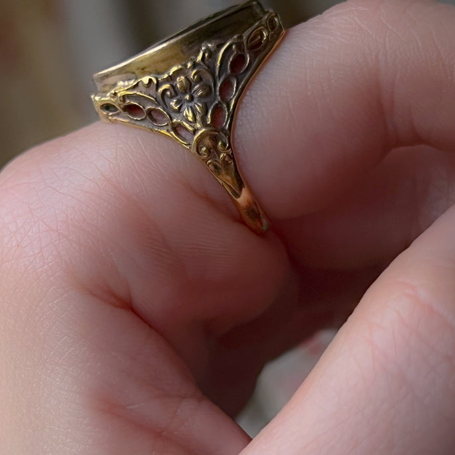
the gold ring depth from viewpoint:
11.2 cm.
